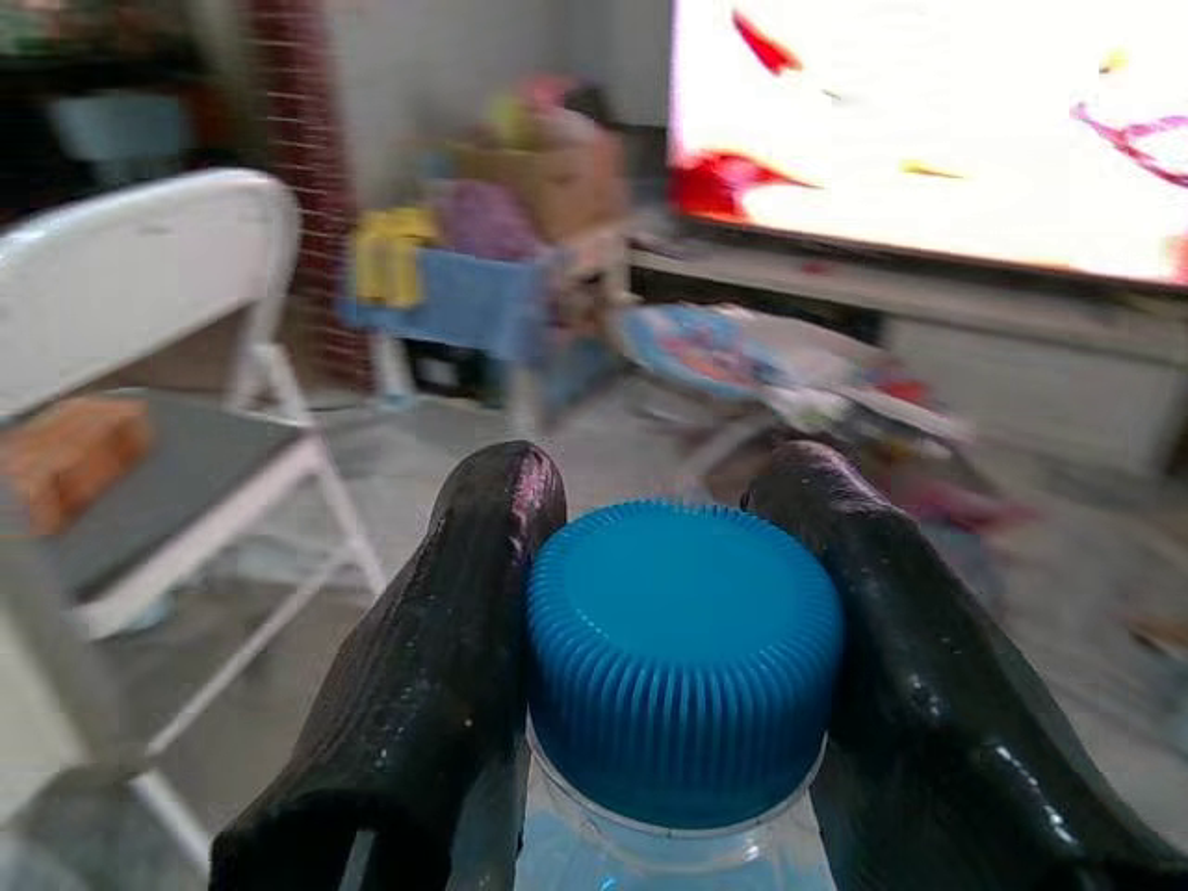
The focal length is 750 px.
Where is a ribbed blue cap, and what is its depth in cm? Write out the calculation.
Location: (687, 622)
Edge pixels: (685, 505), (685, 828)
Span in the image = 828 - 505 = 323 px
Physical span ≈ 3.1 cm
Distance = focal length · physical span / span in the image = 750 · 3.1 / 323 = 7.2 cm
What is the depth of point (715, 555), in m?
0.075
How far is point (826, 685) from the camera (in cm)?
6.6
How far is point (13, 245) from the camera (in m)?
0.572
